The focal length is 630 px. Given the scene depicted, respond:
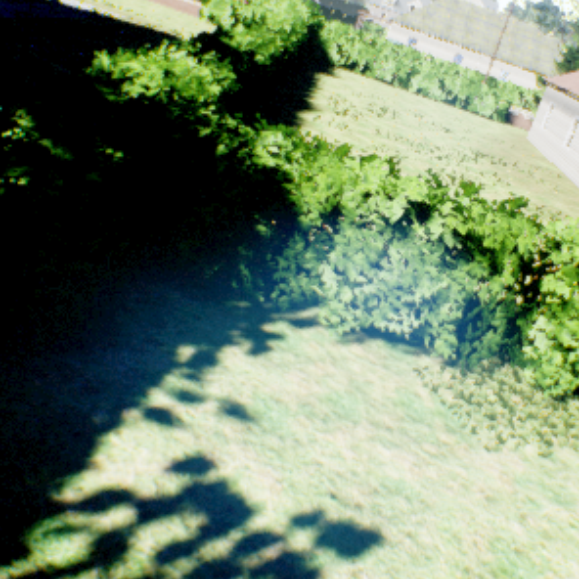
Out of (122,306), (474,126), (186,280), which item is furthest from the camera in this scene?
(474,126)

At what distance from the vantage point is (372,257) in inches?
304

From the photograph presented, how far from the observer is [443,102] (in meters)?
37.1

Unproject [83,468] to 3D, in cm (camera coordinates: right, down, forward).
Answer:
(-155, 136, 573)

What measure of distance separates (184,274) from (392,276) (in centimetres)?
285

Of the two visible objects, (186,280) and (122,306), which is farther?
(186,280)

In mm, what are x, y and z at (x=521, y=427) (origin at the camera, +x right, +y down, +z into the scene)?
(2854, 1670, 7575)

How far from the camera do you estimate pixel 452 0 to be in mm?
60473

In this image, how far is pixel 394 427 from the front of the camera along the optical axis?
23.2 ft

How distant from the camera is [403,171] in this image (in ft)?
58.3

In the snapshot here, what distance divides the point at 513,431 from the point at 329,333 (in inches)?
100

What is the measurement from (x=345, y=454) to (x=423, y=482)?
818 millimetres

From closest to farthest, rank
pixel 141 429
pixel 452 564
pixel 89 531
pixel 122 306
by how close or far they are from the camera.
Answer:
pixel 89 531
pixel 452 564
pixel 141 429
pixel 122 306

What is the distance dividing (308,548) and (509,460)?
2.73m

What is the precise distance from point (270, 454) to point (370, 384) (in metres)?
1.82

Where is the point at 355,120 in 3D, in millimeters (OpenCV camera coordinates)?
(2468, -6343, 22719)

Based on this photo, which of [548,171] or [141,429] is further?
[548,171]

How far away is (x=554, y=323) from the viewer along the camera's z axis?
8.02 metres

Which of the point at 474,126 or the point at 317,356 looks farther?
the point at 474,126

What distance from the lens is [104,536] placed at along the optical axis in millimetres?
5221

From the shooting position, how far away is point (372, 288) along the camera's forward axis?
26.1 ft

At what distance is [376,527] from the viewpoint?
228 inches

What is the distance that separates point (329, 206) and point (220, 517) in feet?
11.9
